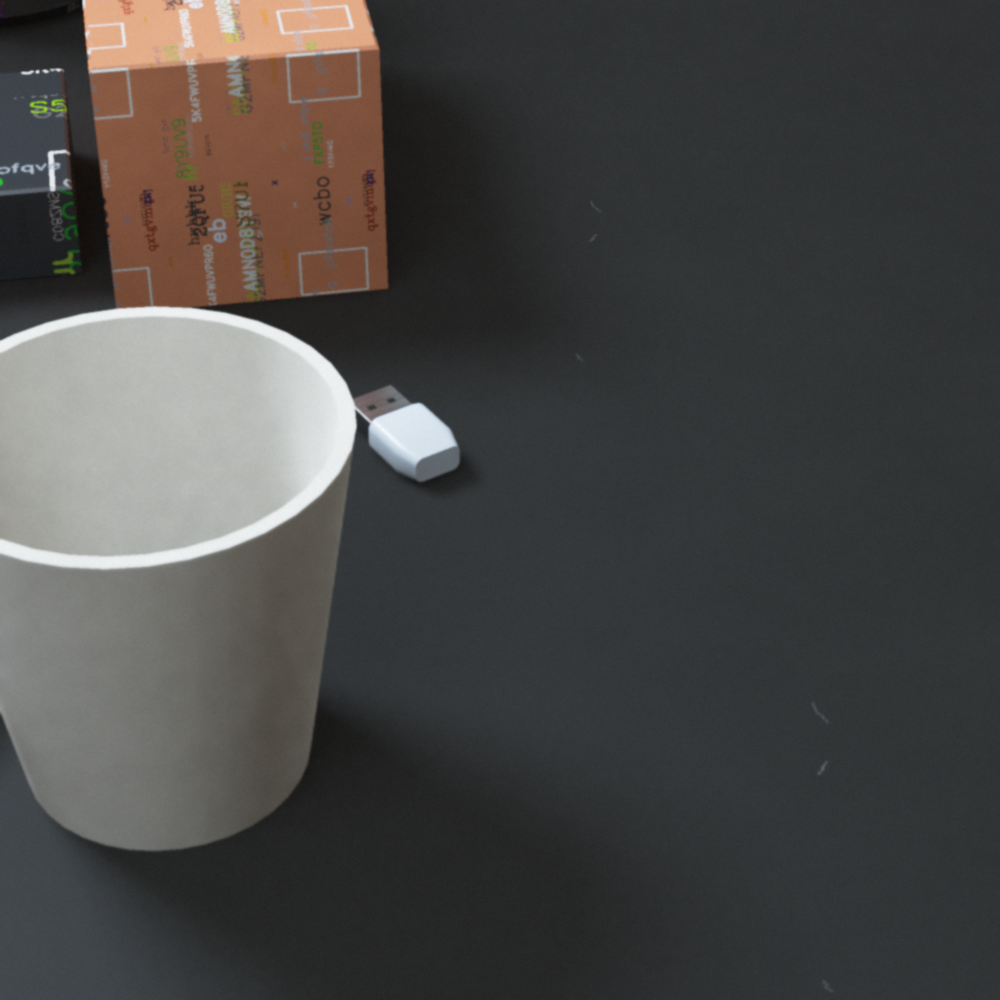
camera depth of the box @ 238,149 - 584mm
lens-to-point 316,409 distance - 451mm
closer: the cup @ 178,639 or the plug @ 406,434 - The cup
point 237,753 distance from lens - 446mm
